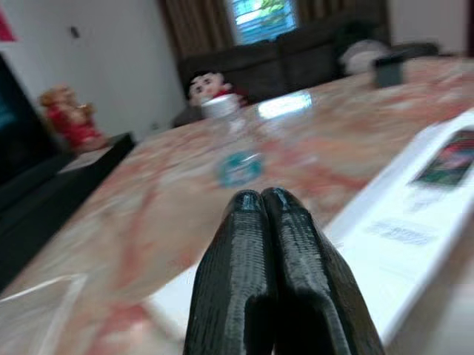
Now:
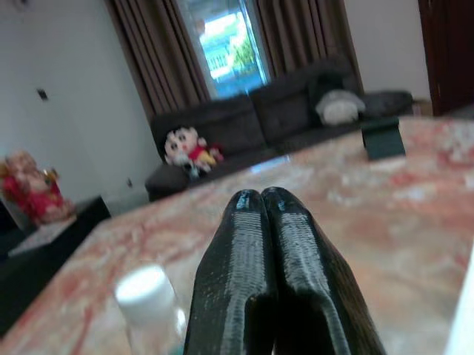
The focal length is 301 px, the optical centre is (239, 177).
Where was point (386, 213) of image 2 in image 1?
[378, 117]
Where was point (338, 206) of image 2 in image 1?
[342, 116]
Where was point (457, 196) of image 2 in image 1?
[434, 105]
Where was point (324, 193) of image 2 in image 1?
[333, 109]
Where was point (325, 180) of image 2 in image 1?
[336, 101]
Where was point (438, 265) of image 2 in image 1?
[402, 139]
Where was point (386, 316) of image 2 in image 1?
[359, 162]
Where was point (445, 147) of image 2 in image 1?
[441, 77]
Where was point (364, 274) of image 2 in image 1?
[351, 146]
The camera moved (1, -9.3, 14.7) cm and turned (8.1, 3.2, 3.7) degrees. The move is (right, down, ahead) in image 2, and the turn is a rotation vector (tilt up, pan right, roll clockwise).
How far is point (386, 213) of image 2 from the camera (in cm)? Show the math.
Match in image 1: (378, 117)
Lens distortion: small
Corrected for the turn = (378, 117) rotated by (-8.1, -3.2, -3.7) degrees = (353, 153)
Parallax in y = 153 - 213 = -60 px
Pixels from centre = 153 - 177 = -24 px
Depth = (focal length * move down - pixels from centre * move ahead) / parallax = (301 * (-9.3) - (-24) * 14.7) / (-60) = (-2799.3 - (-352.8)) / (-60) = -2446.5 / (-60) = 40.8 cm
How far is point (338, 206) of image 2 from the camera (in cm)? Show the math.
Match in image 1: (342, 116)
Lens distortion: small
Corrected for the turn = (342, 116) rotated by (-8.1, -3.2, -3.7) degrees = (319, 154)
Parallax in y = 154 - 206 = -52 px
Pixels from centre = 154 - 177 = -23 px
Depth = (focal length * move down - pixels from centre * move ahead) / parallax = (301 * (-9.3) - (-23) * 14.7) / (-52) = (-2799.3 - (-338.1)) / (-52) = -2461.2 / (-52) = 47.3 cm
